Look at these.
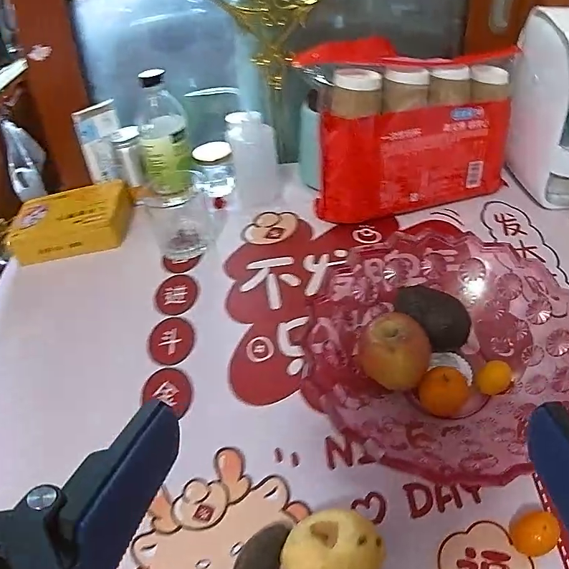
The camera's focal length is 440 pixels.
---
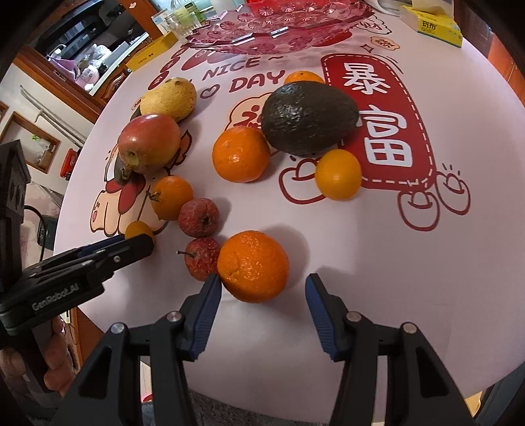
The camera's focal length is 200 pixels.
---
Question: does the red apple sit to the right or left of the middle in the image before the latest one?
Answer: right

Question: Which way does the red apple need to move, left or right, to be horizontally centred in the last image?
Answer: right

